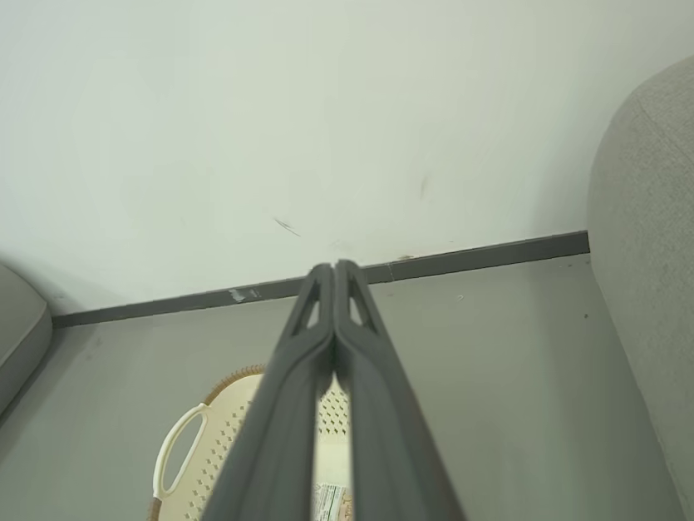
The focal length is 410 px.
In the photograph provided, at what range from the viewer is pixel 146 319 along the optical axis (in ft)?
3.280

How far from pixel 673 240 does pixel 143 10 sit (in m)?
0.608

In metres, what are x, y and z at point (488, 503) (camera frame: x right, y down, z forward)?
(0.155, 0.267, 0.465)

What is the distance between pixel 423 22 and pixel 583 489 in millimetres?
533

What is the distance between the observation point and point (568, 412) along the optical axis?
1.658ft

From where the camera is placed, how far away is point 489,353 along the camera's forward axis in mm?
602

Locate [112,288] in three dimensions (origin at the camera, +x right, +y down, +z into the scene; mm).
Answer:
(-571, 68, 962)

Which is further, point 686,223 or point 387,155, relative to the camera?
point 387,155

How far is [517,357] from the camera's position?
58.1 centimetres

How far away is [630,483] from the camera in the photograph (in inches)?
16.98

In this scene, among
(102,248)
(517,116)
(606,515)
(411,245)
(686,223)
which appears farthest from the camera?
(102,248)

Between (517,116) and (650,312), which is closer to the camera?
(650,312)

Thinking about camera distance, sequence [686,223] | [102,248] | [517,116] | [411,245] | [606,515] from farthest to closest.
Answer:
[102,248]
[411,245]
[517,116]
[606,515]
[686,223]

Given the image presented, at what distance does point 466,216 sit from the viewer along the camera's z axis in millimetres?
650

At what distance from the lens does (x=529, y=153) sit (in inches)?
22.14

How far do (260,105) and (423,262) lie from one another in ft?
1.220

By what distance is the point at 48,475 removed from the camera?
2.351 ft

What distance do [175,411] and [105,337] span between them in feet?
1.379

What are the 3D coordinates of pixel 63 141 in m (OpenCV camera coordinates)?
(-0.494, -0.208, 0.675)

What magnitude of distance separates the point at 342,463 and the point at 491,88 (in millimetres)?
502

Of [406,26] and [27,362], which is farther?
[27,362]

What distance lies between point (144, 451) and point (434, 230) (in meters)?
0.623

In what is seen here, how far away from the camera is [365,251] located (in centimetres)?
73.8
